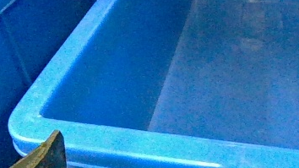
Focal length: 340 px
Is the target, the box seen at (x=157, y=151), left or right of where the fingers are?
Left.
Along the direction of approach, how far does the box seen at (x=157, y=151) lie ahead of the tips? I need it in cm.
About 4.0 centimeters.
